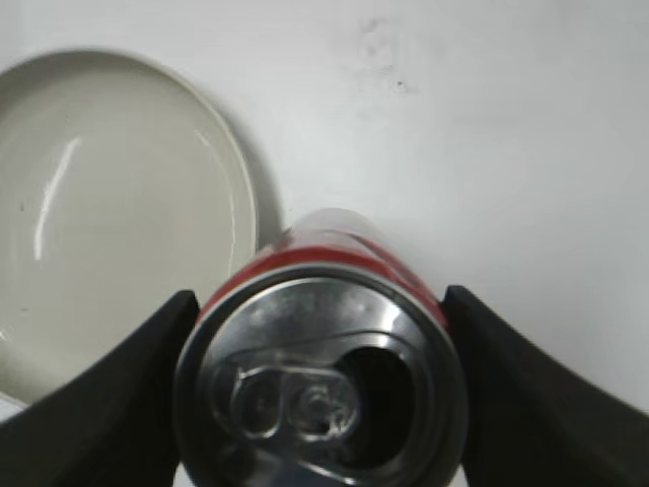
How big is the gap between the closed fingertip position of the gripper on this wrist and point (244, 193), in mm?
171

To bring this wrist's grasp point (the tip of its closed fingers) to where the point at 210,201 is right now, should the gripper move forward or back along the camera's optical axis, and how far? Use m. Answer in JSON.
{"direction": "forward", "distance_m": 0.170}

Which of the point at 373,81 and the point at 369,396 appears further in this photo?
the point at 373,81

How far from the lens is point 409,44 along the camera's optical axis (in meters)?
0.291

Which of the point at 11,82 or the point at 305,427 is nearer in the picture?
the point at 305,427

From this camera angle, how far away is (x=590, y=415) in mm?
69

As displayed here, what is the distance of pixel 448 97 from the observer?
0.940ft

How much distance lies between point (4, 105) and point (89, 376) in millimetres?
293

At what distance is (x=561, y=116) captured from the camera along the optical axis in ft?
0.910

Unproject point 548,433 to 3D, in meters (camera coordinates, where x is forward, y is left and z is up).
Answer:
(0.066, -0.029, -0.028)

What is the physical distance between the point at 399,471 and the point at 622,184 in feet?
0.803

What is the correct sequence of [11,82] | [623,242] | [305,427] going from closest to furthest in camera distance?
1. [305,427]
2. [623,242]
3. [11,82]

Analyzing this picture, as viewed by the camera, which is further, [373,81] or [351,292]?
[373,81]

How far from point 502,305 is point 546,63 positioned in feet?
0.450

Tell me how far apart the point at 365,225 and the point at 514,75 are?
0.390 ft

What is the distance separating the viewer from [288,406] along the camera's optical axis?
85 mm

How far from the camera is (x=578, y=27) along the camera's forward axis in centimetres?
27.8

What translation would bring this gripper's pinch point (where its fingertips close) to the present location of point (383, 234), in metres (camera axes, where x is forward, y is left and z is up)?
(0.165, -0.034, 0.020)

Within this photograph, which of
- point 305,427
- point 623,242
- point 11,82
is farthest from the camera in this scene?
point 11,82

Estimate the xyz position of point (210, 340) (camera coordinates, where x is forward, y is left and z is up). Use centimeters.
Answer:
(8.9, 2.1, -2.1)

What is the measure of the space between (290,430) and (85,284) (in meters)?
0.260

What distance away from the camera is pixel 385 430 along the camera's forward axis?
3.40 inches

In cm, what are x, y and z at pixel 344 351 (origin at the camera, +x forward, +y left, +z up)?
(8.6, -0.3, -2.2)

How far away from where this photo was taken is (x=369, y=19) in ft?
0.969

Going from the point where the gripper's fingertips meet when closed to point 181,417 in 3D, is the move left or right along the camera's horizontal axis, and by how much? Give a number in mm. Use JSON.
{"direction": "left", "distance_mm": 25}

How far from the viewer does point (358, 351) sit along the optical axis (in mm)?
87

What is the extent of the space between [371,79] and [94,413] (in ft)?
0.838
